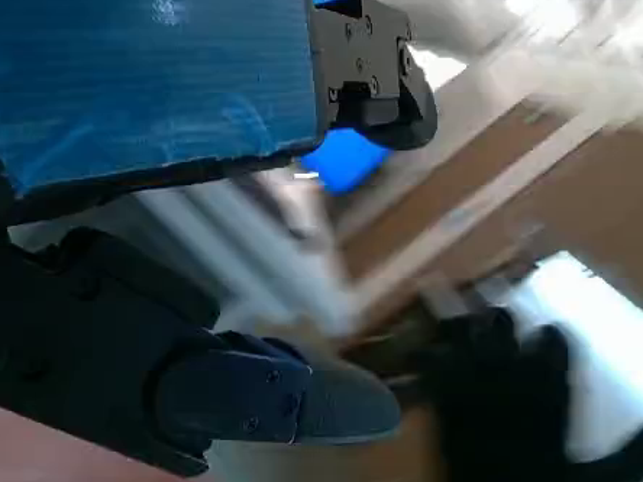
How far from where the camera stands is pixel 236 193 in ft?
3.94

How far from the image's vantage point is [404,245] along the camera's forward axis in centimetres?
425.5

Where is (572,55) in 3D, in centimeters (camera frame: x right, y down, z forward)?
(186.0, -137.3, 416.3)

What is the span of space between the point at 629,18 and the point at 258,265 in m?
3.31

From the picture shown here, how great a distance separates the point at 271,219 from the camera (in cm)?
130.0

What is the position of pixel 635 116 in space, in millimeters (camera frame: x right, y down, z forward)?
(1994, -792, 3575)

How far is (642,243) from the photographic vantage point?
2805 millimetres

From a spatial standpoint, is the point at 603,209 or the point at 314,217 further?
the point at 603,209

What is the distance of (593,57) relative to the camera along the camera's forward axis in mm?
3987

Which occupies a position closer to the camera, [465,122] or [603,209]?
[603,209]

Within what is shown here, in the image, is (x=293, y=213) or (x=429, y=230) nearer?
(x=293, y=213)

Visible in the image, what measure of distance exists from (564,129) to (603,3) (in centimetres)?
83.7

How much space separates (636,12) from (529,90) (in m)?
1.31

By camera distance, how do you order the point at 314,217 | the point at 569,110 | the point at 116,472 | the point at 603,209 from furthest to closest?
the point at 569,110
the point at 603,209
the point at 314,217
the point at 116,472

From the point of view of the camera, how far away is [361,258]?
4556mm

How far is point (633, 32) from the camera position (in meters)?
3.48

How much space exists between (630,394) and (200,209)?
2077 mm

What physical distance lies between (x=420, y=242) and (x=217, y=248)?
121.01 inches

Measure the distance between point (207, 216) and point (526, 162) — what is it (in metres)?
3.29

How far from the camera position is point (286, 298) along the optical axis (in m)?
1.27

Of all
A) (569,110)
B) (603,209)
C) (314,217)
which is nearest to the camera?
(314,217)

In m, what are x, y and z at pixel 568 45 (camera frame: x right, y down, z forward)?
(1.814, -1.437, 4.129)

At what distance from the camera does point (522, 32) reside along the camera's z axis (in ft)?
14.82
